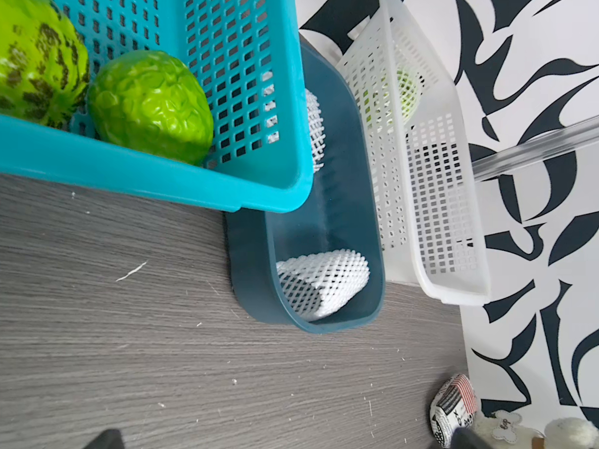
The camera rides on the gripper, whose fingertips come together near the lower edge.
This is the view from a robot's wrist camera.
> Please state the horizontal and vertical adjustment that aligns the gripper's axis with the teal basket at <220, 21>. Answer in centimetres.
4.6cm left / 12.7cm up
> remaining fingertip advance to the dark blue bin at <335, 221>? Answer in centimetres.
29.0cm
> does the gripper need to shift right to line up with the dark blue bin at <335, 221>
yep
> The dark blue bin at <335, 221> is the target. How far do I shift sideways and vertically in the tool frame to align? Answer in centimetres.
6.4cm right / 4.3cm down
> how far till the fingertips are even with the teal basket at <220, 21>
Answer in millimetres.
246mm
